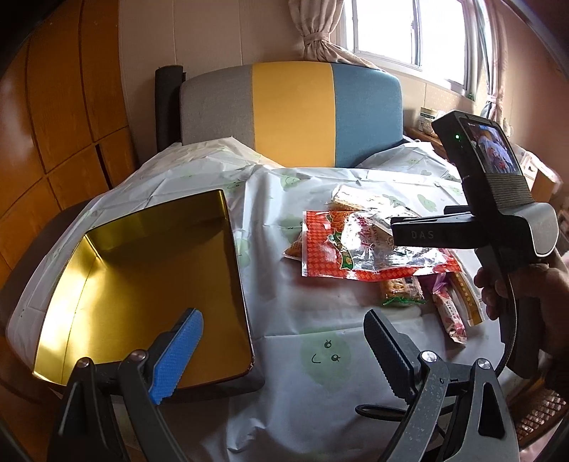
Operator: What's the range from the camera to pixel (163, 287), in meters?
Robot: approximately 0.246 m
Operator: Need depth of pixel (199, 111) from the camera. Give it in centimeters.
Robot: approximately 85.1 cm
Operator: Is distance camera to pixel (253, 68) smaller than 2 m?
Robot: yes
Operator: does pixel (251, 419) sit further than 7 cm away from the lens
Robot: yes
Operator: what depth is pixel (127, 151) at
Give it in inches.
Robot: approximately 41.6 in
